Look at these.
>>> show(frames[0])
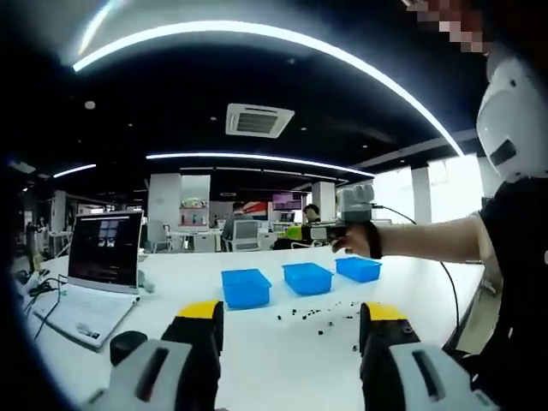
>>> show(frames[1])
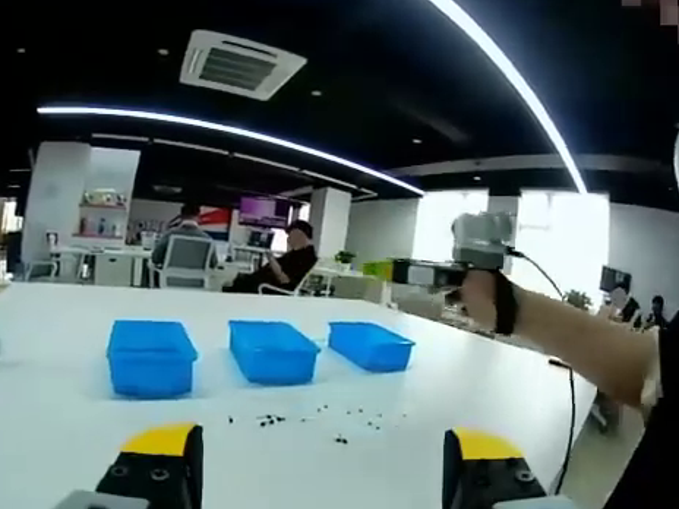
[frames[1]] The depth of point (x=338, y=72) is 2.4 meters.
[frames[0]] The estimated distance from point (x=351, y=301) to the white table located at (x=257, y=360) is 0.3 meters.
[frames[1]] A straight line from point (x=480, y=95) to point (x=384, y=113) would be 1.1 meters long.
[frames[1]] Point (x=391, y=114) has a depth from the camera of 3.1 meters.
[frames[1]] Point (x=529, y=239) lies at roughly 4.1 meters from the camera.
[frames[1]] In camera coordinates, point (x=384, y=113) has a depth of 3.1 meters.
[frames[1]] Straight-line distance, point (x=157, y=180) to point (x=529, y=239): 6.0 meters.
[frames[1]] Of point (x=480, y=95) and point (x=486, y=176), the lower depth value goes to point (x=480, y=95).
